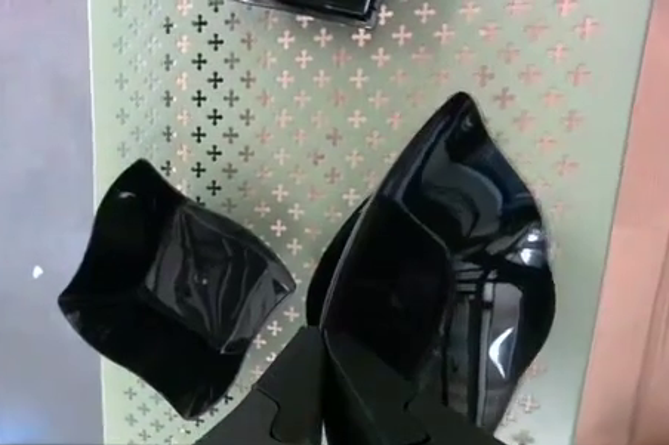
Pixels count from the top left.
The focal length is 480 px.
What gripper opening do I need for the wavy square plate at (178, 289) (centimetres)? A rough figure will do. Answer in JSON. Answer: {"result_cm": 8}
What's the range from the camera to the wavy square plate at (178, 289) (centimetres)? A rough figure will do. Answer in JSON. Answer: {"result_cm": 21}
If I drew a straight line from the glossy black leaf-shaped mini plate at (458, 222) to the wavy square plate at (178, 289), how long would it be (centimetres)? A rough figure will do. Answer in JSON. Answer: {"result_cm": 12}
